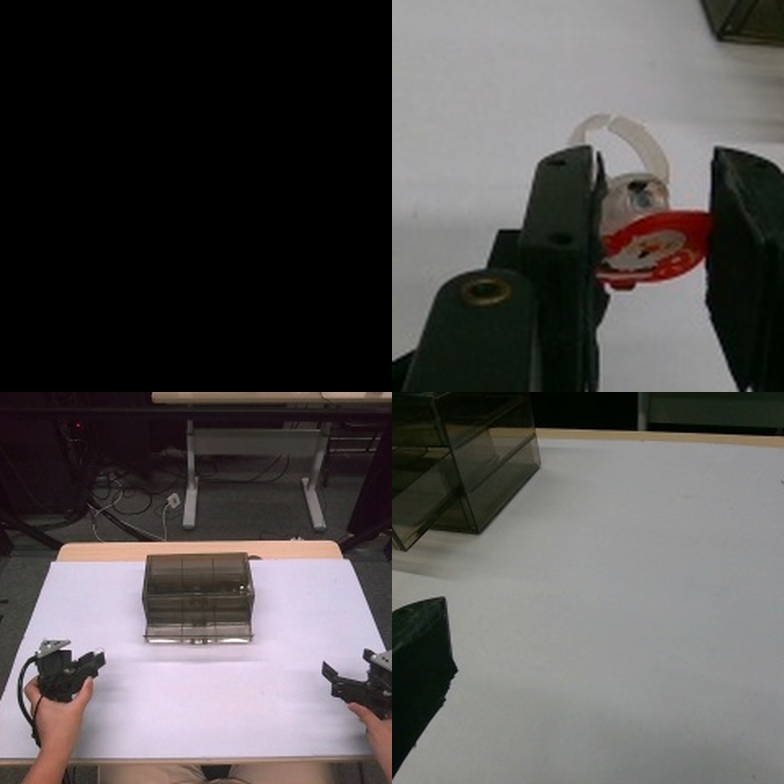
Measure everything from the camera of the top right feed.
Is the surface at (740, 264) nearer the camera than the surface at (690, 287) is? Format: JSON
=> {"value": true}
Is the surface at (647, 93) nearer the camera than the surface at (760, 340) is? Format: JSON
=> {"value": false}
Is the surface at (511, 337) nearer the camera than the surface at (398, 197) is? Format: JSON
=> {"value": true}
How far does the surface at (647, 93) sit from the surface at (511, 337), in centimetres? Format: JSON
=> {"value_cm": 16.3}
The surface at (628, 186) is how far from the camera, in centimetres? Format: JSON
=> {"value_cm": 10.9}
What is the distance between the surface at (760, 340) and the surface at (398, 197), measured point to point, in centimetres? Format: JSON
=> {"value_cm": 11.8}
